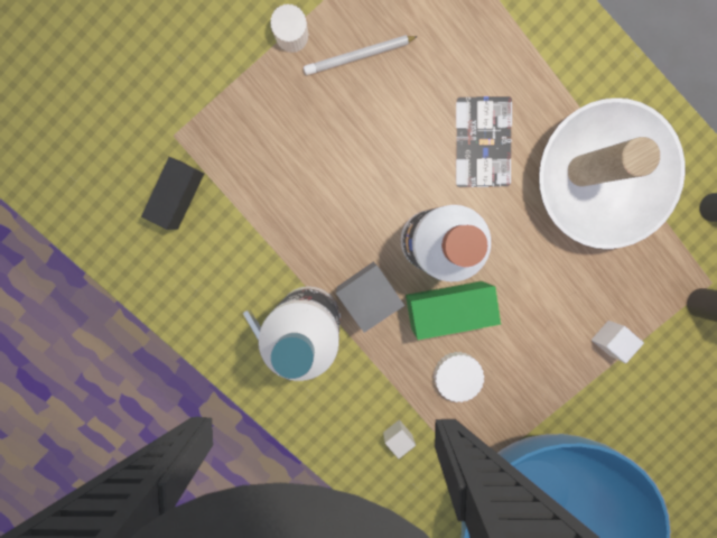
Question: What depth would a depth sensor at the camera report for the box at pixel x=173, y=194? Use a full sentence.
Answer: The z-distance from the camera to the box at pixel x=173, y=194 is 37.4 cm.

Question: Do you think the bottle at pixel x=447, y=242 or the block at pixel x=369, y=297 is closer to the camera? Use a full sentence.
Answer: Comparing the bottle at pixel x=447, y=242 and the block at pixel x=369, y=297, the smaller distance from the camera belongs to the bottle.

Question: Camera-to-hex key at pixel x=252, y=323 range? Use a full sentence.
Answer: The camera sees the hex key at pixel x=252, y=323 at a depth of 40.8 cm.

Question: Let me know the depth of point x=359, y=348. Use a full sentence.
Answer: Along the camera's viewing axis, point x=359, y=348 is 42.2 cm out.

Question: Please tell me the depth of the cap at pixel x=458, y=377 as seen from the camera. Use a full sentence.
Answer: The cap at pixel x=458, y=377 lies at roughly 41.5 cm from the camera.

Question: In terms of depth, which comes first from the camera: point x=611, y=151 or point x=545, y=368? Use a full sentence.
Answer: Comparing how far point x=611, y=151 and point x=545, y=368 are from the camera, the nearer is point x=611, y=151.

